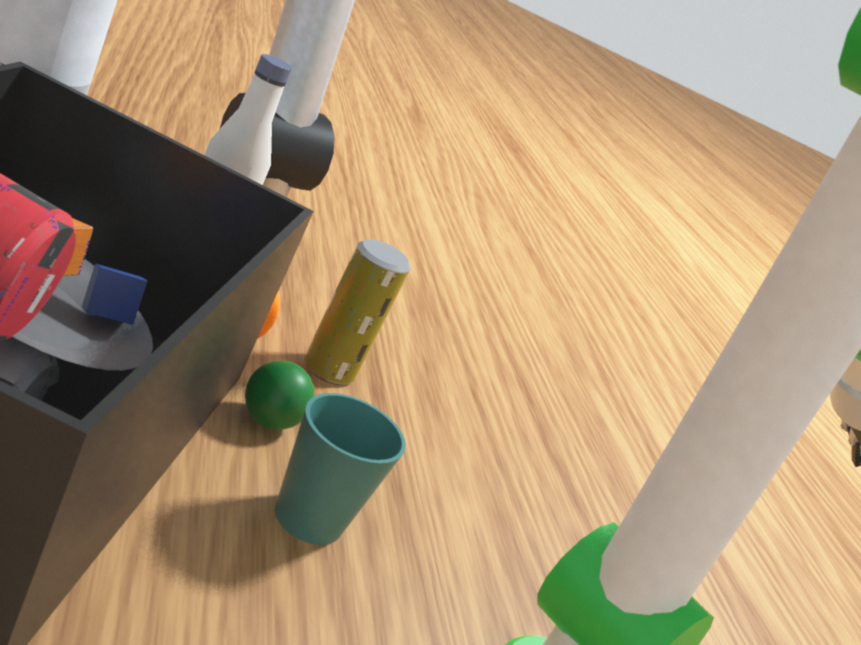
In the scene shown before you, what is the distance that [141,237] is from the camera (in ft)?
2.609

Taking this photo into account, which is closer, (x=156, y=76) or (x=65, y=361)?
(x=65, y=361)

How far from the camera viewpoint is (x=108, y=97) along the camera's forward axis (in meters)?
1.274

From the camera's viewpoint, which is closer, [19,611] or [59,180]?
[19,611]

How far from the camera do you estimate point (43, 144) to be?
2.553 feet

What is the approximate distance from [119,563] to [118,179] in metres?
0.328

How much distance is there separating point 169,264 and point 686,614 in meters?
0.490

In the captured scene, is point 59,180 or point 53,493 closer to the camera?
point 53,493

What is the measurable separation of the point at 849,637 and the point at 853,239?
64.2cm

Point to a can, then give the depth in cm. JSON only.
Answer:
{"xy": [356, 312], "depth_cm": 86.3}

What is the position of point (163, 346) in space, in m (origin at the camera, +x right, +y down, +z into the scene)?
(-0.141, 0.013, 0.508)

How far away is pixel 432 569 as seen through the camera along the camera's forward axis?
0.732 m

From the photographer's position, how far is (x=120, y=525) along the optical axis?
62.0 centimetres

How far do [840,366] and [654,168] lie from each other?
2332mm

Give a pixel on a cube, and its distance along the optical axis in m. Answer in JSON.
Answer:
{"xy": [113, 294], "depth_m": 0.666}

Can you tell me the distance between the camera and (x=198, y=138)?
50.95 inches

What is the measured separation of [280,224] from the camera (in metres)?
0.773

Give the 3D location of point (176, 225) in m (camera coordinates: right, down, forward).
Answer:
(-0.208, -0.079, 0.787)

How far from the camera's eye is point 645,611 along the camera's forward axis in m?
0.559
